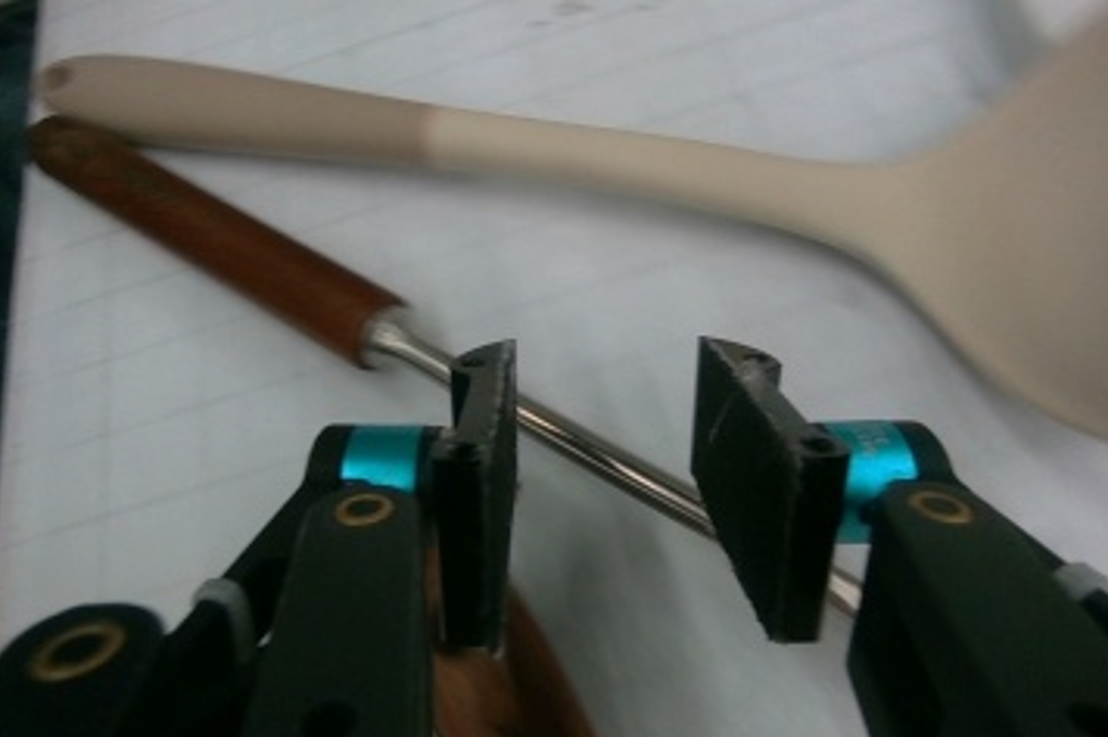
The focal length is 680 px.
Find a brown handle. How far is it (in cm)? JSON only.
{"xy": [303, 287], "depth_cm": 13.8}
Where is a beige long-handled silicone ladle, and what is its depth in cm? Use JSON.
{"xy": [1025, 225], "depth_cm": 12.2}
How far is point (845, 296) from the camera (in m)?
0.140
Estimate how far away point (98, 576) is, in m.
0.142
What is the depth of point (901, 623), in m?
0.063
